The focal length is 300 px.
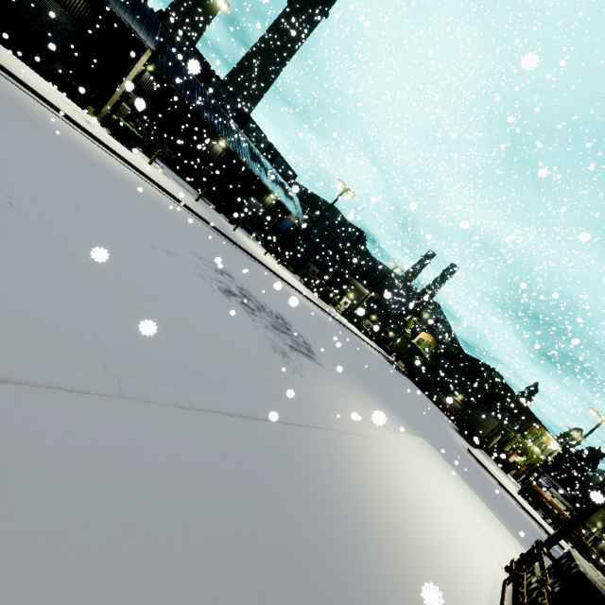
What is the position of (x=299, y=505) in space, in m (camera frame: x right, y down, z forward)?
(-0.04, 2.72, 4.06)

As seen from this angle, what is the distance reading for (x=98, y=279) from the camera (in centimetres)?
534

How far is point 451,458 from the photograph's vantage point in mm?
17875

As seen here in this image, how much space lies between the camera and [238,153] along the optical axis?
3109 cm

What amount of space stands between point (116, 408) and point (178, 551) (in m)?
1.47

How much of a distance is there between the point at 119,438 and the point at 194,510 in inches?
39.4

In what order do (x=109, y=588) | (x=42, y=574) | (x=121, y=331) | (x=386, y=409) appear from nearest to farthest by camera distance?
(x=42, y=574)
(x=109, y=588)
(x=121, y=331)
(x=386, y=409)

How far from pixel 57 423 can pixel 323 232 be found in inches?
1588

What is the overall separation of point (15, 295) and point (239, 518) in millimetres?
3755

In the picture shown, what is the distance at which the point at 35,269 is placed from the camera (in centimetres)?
432

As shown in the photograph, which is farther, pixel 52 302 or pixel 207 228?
pixel 207 228

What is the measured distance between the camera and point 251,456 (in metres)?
4.17

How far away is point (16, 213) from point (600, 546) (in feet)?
160

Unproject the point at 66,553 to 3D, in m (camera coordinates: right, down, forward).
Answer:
(-1.55, 1.65, 1.99)

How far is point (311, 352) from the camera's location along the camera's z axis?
1289 centimetres

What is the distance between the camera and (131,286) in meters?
5.99

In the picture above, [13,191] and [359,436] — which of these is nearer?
[13,191]

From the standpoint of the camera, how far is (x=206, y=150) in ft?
114

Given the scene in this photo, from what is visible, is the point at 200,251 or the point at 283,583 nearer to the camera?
the point at 283,583

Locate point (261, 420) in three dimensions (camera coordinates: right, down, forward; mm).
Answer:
(-687, 1967, 5055)

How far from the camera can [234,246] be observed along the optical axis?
806 inches

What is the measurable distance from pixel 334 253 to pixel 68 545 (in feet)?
144

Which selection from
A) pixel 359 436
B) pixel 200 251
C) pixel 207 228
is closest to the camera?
pixel 359 436
